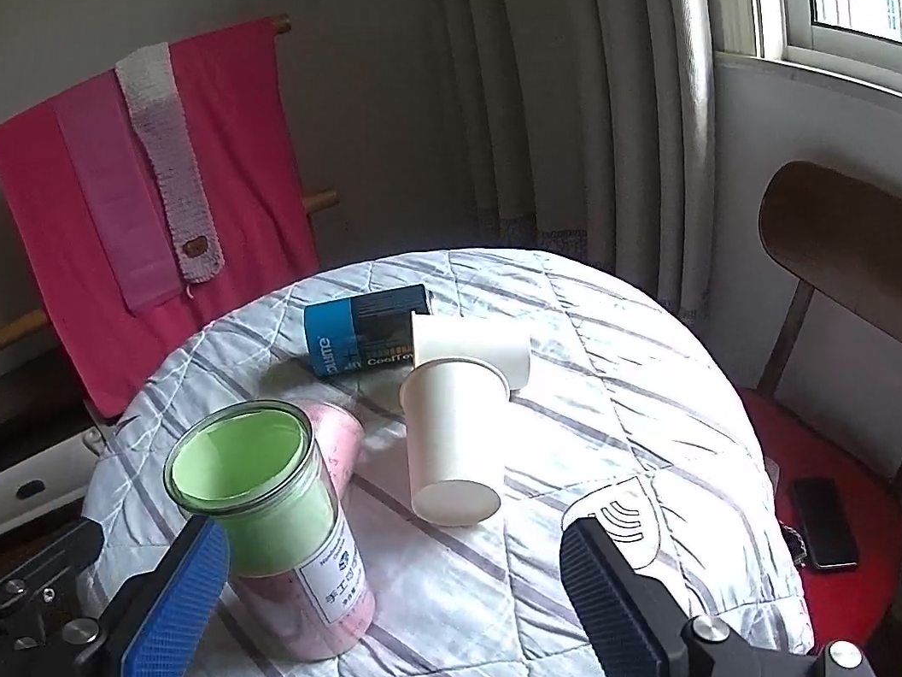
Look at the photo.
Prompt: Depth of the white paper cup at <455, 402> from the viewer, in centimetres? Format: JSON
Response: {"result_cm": 31.3}

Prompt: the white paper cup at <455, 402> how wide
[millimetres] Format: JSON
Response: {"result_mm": 59}

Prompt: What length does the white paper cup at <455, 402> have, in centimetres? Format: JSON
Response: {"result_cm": 10.3}

